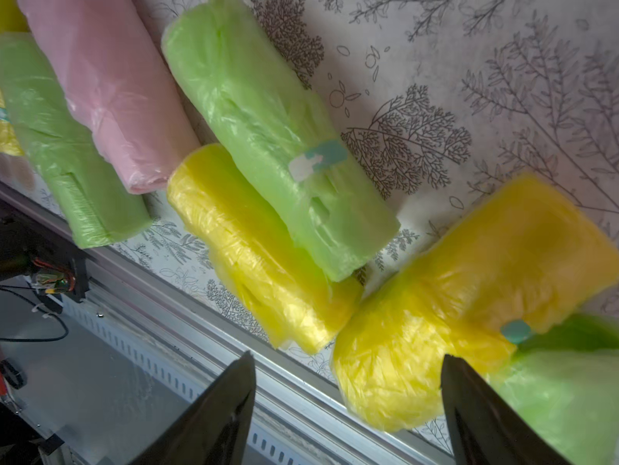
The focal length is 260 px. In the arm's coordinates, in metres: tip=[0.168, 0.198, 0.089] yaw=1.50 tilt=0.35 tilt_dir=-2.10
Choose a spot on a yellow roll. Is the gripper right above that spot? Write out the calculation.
Yellow roll: at (473, 290)
Where the gripper would land: (378, 295)
Offset right in the image ≈ 0.044 m
Offset up in the image ≈ 0.019 m
Image right, in the arm's axes = (cos(yaw), sin(yaw)) = (cos(1.50), sin(1.50)) = (0.071, 0.997)
Image up, in the arm's axes = (-sin(yaw), cos(yaw)) = (-0.997, 0.071)
Move = offset right × image right + offset up × image up = 0.044 × (0.071, 0.997) + 0.019 × (-0.997, 0.071) = (-0.016, 0.045) m
Target = tip + move = (0.168, 0.198) + (-0.016, 0.045) = (0.152, 0.243) m
Distance to move = √((-0.016)² + 0.045²) = 0.048 m
Lined up (within 0.02 m)? 0.048 ≥ 0.02, so no
